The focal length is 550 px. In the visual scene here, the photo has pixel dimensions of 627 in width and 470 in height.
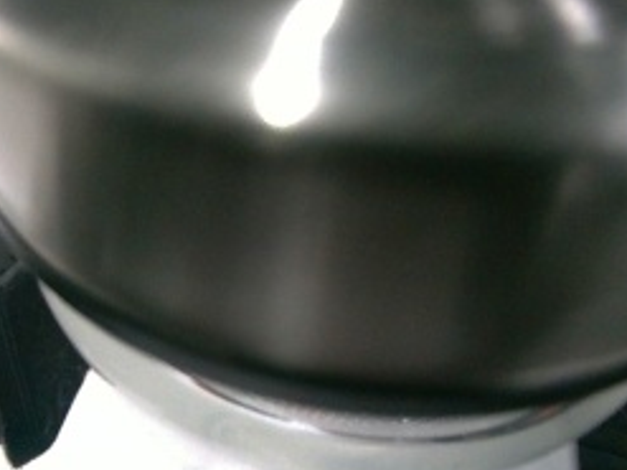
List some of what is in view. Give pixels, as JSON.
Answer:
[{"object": "lid", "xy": [354, 204]}]

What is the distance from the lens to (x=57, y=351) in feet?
0.28

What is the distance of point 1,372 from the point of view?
2.93 inches

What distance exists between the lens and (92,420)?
195mm

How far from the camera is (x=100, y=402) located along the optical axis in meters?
0.20

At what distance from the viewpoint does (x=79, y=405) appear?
0.648 ft

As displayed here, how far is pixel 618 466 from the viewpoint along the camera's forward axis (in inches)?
8.36
